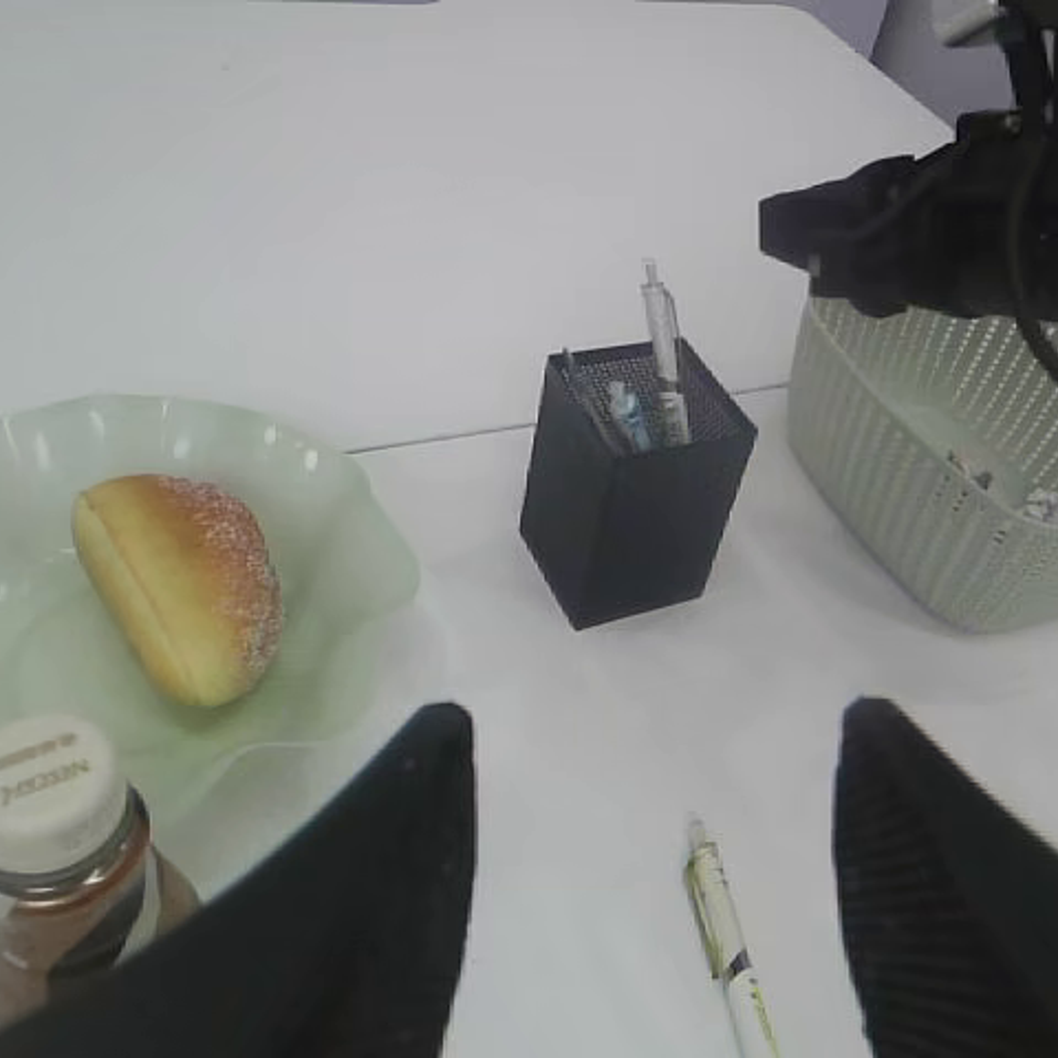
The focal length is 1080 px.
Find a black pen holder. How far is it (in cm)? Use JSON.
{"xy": [622, 523], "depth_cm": 46.4}
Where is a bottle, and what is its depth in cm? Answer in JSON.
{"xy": [69, 876], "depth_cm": 24.1}
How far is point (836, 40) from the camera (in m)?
1.172
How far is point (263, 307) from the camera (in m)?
0.642
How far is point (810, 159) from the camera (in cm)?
94.1
